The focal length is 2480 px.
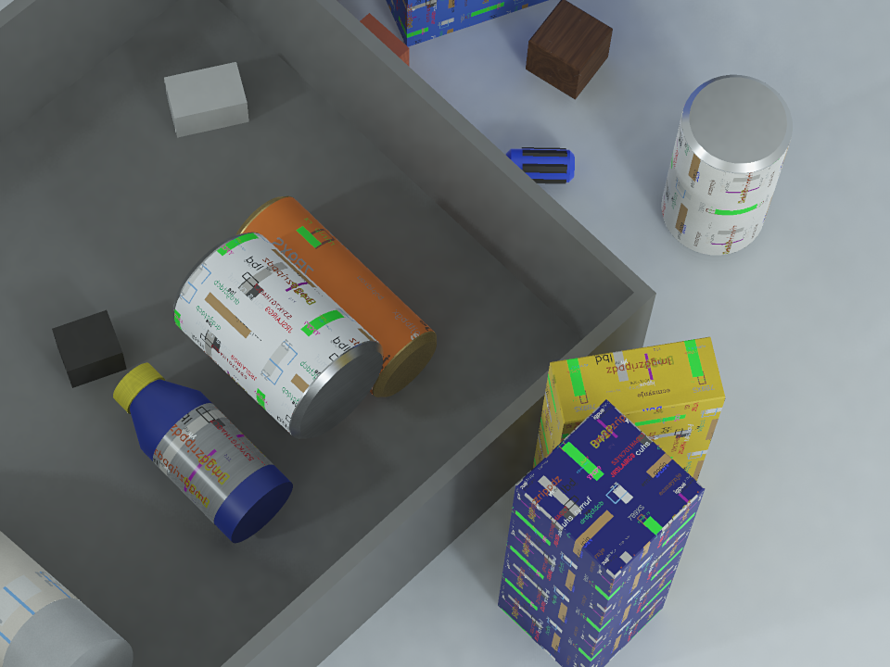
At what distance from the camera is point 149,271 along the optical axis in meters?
1.55

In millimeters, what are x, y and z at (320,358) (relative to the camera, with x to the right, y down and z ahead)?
(-71, 14, 1411)

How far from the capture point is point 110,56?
1.61 m

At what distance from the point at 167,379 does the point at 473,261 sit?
0.672 feet

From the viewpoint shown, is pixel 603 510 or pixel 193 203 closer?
pixel 603 510

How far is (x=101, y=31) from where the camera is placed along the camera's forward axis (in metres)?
1.58

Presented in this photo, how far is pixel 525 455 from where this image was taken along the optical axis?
1.46m

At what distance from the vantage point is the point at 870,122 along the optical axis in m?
1.60

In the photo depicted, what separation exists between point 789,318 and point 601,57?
8.29 inches

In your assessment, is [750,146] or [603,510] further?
[750,146]

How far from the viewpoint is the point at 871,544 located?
1489 mm

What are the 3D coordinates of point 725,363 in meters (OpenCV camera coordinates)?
(0.174, 0.019, 1.534)

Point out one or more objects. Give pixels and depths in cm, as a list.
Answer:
- screwdriver [544,163]: 156.3 cm
- can [726,164]: 145.3 cm

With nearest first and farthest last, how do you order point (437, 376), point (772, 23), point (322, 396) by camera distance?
point (322, 396), point (437, 376), point (772, 23)

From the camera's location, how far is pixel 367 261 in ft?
5.09

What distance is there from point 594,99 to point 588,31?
4.9cm

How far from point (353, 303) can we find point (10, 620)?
0.924ft

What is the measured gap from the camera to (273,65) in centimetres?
160.7
